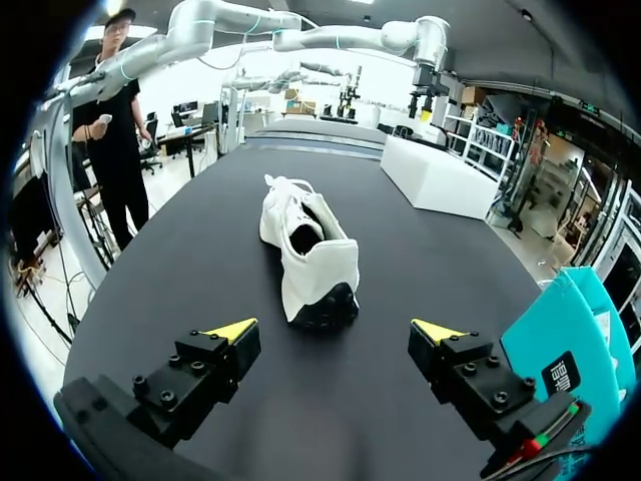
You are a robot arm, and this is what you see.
closer to camera: the white box near column 440, row 181 or point column 394, row 91? Answer: The white box near column 440, row 181
Tell me which of point column 429, row 125 and point column 181, row 225 is more distant from the lens. Answer: Point column 429, row 125
How far is point column 350, row 191 from where the picture was taken in centimeters? Round it. Answer: 57cm
